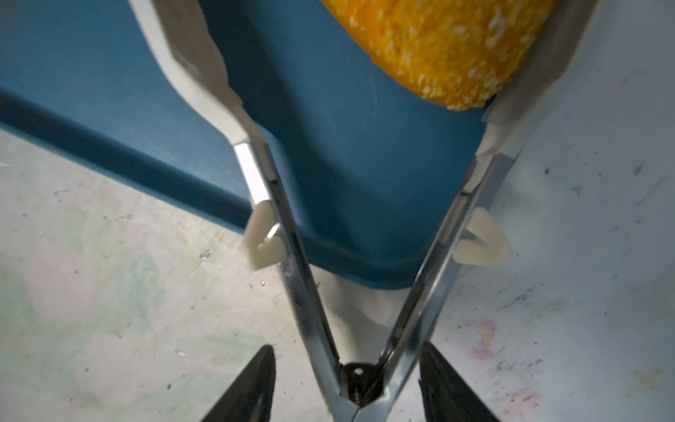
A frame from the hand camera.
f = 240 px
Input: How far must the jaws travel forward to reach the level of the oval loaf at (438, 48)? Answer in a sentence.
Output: The axial distance from the jaws to the oval loaf at (438, 48) is 0.024m.
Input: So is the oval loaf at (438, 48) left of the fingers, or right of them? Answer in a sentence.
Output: Compared with the jaws, the oval loaf at (438, 48) is off to the right.
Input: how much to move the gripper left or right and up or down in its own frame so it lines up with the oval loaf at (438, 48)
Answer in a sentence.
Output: The in-plane displacement from the gripper axis to the oval loaf at (438, 48) amounts to 0.030m right and 0.099m up.
